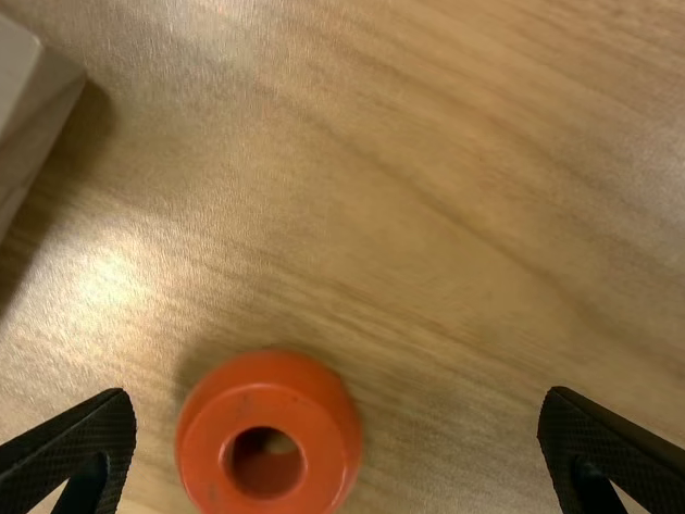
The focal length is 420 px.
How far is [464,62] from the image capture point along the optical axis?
0.339ft

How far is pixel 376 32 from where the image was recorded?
10.2 cm

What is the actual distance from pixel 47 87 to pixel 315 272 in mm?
72

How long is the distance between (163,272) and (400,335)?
63mm

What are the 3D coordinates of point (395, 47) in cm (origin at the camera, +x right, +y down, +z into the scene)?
(1.3, -5.1, 10.3)

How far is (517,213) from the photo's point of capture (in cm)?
10.8

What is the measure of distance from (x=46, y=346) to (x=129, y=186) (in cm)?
4.8

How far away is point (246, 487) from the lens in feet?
0.304

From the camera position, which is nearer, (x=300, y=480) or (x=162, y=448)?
(x=300, y=480)

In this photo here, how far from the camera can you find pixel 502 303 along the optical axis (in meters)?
0.110

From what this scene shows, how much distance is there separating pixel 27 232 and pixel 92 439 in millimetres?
58

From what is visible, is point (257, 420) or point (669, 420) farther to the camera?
point (669, 420)

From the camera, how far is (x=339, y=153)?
4.13 inches

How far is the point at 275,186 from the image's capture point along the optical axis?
10.5cm

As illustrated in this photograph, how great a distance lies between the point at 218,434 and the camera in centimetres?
9.0

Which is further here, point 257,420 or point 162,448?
point 162,448

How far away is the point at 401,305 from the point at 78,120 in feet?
0.306

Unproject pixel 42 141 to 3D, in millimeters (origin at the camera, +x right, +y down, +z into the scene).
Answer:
(-70, -27, 96)

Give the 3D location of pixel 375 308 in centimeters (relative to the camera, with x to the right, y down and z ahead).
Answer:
(0.9, 1.3, 10.9)

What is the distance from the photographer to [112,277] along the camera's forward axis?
107 mm

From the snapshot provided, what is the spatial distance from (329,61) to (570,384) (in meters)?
0.104
